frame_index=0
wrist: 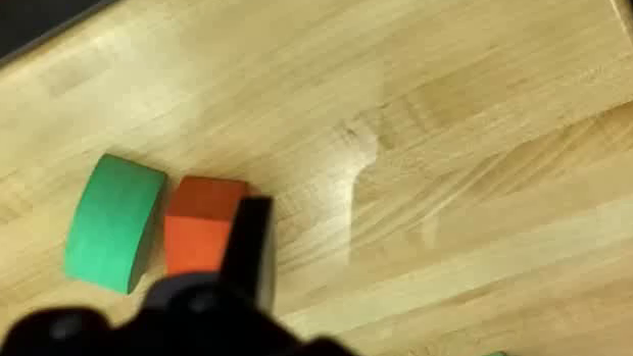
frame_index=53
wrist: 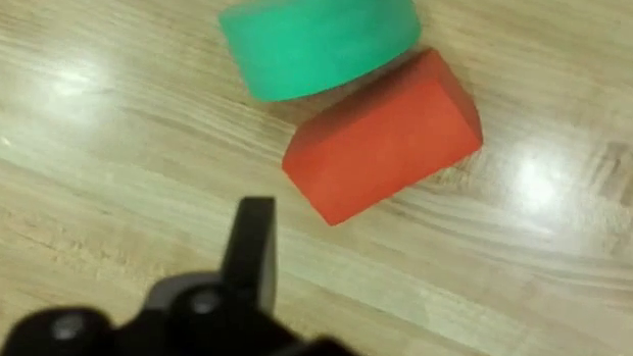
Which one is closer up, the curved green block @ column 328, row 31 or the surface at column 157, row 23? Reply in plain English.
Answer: The curved green block @ column 328, row 31, by the look of it.
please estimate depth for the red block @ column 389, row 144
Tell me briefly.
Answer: About 30.3 cm from the camera.
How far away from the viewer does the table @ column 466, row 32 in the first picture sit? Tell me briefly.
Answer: Roughly 34.6 cm.
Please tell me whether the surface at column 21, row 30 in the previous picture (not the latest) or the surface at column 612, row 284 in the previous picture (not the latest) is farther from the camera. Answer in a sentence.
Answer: I think the surface at column 21, row 30 in the previous picture (not the latest).
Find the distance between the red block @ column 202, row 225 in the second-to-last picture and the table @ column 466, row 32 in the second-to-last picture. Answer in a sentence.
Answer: They're about 16.3 cm apart.
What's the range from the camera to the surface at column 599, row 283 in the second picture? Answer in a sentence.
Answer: The camera is 36.4 cm from the surface at column 599, row 283 in the second picture.
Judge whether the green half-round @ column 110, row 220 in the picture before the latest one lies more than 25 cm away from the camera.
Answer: yes
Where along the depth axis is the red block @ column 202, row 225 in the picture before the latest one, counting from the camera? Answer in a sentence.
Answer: I'd estimate 38.4 cm.
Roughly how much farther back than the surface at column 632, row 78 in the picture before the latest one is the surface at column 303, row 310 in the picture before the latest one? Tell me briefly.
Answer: Close to 11.4 cm.
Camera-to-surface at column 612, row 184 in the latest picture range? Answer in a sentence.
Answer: It's 33.9 cm away.
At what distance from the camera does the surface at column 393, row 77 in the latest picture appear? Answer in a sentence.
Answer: The camera is 31.7 cm from the surface at column 393, row 77 in the latest picture.
